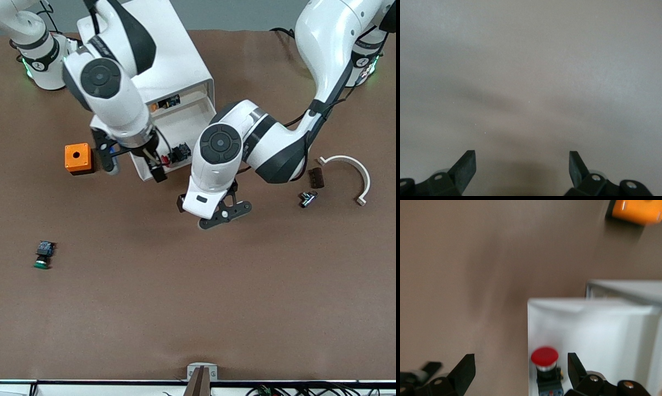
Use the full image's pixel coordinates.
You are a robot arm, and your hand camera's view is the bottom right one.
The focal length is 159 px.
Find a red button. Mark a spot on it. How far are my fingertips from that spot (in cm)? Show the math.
Where the fingertips would meet: pixel (521, 356), depth ~ 16.4 cm
Red button: pixel (544, 357), depth ~ 22.3 cm
Forward = object depth - fingertip depth = 22.3 - 16.4 = 5.9 cm
Right of the fingertips ~ 2.8 cm
Down from the fingertips ~ 2.3 cm
Distance = sqrt(forward**2 + right**2 + down**2) = sqrt(5.9**2 + 2.8**2 + 2.3**2) = 6.9 cm
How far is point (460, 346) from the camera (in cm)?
40.7
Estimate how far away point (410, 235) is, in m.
0.343
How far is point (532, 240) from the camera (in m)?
0.347
